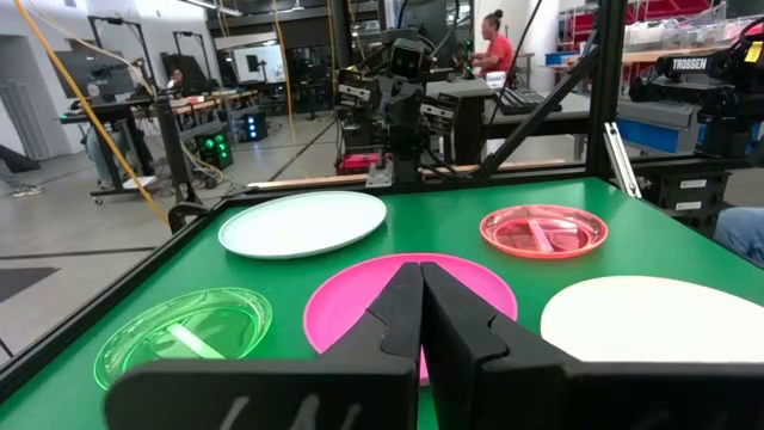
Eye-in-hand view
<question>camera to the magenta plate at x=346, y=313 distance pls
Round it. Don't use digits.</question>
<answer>thirty-nine centimetres</answer>
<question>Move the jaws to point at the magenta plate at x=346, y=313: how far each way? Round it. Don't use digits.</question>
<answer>left: five centimetres; down: sixteen centimetres</answer>
